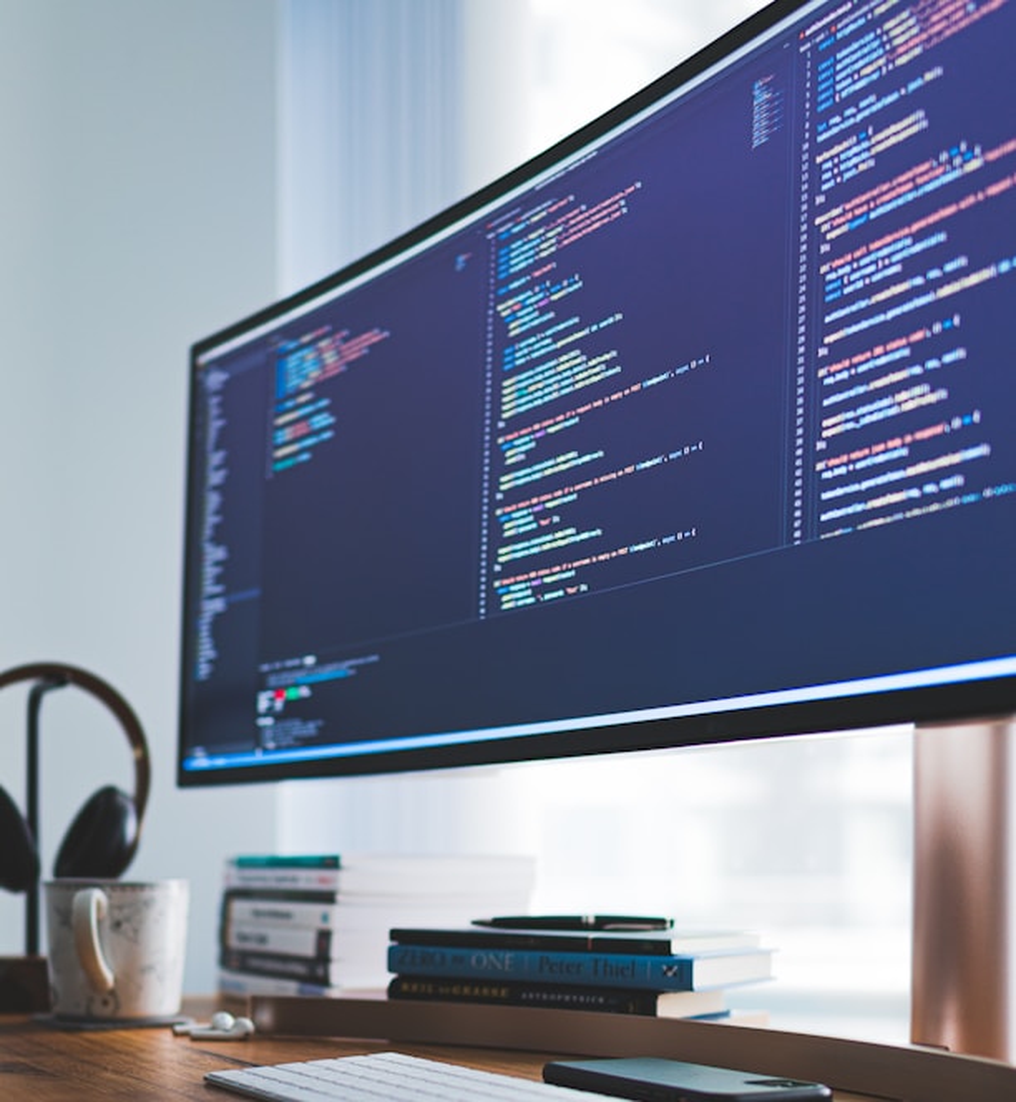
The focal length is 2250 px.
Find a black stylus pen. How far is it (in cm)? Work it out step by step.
Location: (575, 921)
Edges: (473, 921), (673, 921)
Size in pixels = 673 − 473 = 200 px
Physical size ≈ 11.7 cm
Distance from the camera = focal length × physical size ÷ size in pixels = 2250 × 11.7 ÷ 200 = 131.6 cm
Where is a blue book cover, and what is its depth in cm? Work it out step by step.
Location: (581, 968)
Edges: (389, 961), (771, 971)
Size in pixels = √((771 − 389)² + (971 − 961)²) = 382 px
Physical size ≈ 22.1 cm
Distance from the camera = focal length × physical size ÷ size in pixels = 2250 × 22.1 ÷ 382 = 130.2 cm
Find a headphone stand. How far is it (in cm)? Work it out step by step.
Location: (32, 800)
Edges: (29, 956), (39, 681)
Size in pixels = √((39 − 29)² + (956 − 681)²) = 275 px
Physical size ≈ 21.6 cm
Distance from the camera = focal length × physical size ÷ size in pixels = 2250 × 21.6 ÷ 275 = 176.7 cm
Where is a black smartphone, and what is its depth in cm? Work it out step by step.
Location: (676, 1081)
Edges: (543, 1071), (829, 1094)
Size in pixels = √((829 − 543)² + (1094 − 1071)²) = 287 px
Physical size ≈ 14.0 cm
Distance from the camera = focal length × physical size ÷ size in pixels = 2250 × 14.0 ÷ 287 = 109.8 cm
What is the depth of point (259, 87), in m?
2.320
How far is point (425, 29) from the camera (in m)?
2.219
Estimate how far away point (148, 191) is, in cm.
223.1
